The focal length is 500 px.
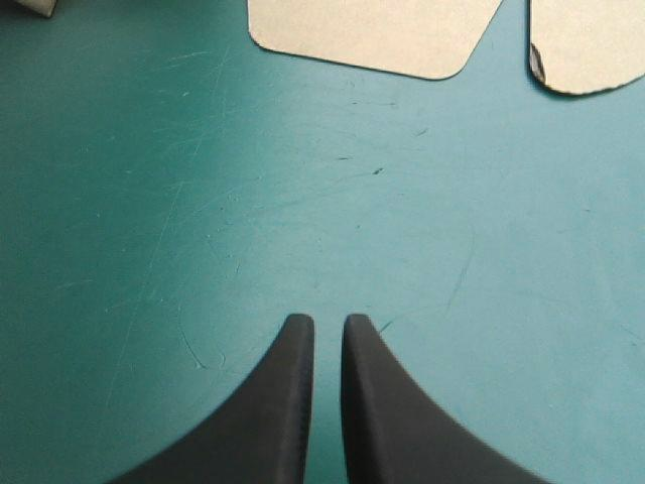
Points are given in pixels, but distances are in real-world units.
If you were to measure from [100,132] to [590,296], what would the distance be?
0.249 m

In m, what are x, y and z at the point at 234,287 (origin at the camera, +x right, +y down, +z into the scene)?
(-0.040, 0.031, 0.226)

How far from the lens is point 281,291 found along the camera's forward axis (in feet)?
0.741

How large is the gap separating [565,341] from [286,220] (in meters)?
0.136

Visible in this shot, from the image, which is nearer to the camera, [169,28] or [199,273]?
[199,273]

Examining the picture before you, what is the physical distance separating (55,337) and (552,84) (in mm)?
275

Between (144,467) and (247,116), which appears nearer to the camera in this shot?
(144,467)

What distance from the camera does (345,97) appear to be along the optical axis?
267 mm

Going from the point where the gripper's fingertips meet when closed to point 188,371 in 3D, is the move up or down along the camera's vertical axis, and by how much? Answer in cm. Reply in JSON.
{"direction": "down", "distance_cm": 3.3}

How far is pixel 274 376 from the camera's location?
8.8 centimetres

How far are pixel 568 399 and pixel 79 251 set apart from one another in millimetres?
225

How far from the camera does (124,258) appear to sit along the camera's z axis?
23.1cm

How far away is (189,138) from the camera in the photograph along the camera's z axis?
0.255 m

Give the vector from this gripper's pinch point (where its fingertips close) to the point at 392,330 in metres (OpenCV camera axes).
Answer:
(0.030, 0.017, 0.098)

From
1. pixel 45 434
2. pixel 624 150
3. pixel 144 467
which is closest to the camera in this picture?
pixel 144 467

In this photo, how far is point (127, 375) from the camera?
21.1 cm

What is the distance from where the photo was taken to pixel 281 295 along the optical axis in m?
0.225

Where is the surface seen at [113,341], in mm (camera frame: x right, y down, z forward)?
(-90, 53, 217)

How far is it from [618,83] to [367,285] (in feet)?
0.589

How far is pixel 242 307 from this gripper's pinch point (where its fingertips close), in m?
0.107

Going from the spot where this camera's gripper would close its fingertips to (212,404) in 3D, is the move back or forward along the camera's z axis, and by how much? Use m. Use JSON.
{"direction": "forward", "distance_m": 0.085}

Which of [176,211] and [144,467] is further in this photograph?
[176,211]

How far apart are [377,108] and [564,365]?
5.93 inches

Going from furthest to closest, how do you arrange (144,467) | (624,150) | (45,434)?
1. (624,150)
2. (45,434)
3. (144,467)

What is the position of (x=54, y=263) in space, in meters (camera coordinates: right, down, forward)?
(-0.122, 0.021, 0.229)

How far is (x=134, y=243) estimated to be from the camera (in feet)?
0.766

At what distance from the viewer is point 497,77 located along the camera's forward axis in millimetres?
273
